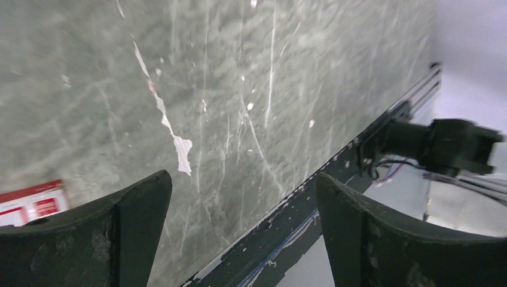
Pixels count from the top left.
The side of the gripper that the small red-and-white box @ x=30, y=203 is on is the left.
